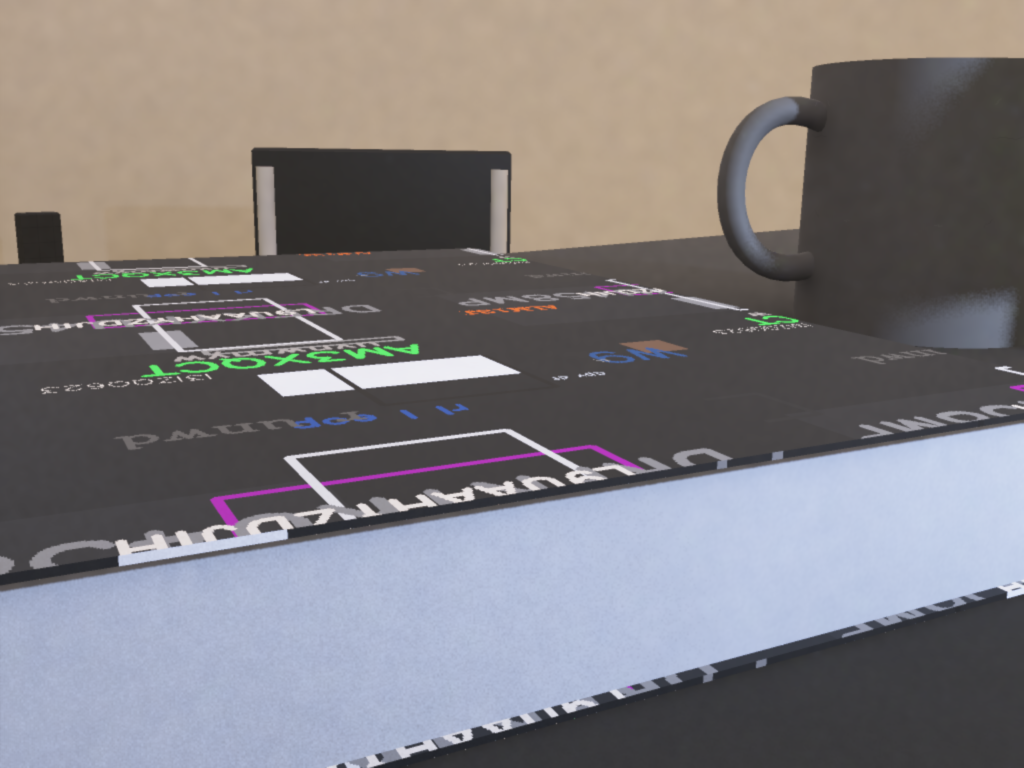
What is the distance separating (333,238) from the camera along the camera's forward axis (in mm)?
1686

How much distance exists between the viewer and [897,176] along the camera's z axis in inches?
13.56

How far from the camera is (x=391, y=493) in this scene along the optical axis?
4.29 inches

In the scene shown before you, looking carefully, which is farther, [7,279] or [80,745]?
[7,279]

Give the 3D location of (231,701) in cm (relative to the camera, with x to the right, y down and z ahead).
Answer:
(-2.8, 3.2, 10.2)

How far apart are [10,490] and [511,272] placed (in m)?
0.201

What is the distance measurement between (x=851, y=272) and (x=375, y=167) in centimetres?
138.9

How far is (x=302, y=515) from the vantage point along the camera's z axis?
102 millimetres

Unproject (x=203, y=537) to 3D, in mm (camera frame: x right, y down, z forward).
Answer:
(-29, 14, 96)

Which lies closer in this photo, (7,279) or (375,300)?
(375,300)

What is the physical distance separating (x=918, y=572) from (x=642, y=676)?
1.87 inches

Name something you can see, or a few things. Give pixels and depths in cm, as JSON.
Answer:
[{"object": "mug", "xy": [899, 200], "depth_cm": 34.5}]

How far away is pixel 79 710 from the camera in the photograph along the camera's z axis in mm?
95

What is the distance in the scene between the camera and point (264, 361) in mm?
173

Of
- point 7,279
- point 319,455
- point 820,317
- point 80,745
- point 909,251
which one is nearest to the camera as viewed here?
point 80,745

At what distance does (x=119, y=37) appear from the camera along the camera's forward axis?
2.790 m

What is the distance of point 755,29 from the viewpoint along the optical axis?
3025 mm
